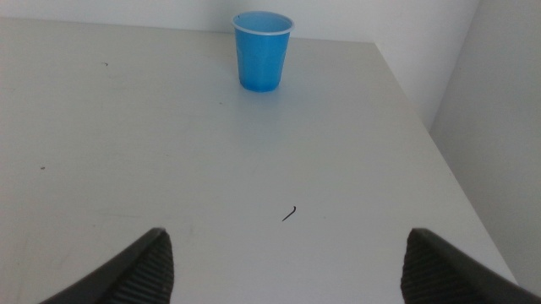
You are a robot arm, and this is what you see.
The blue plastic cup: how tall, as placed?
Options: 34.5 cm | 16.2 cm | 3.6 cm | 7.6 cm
7.6 cm
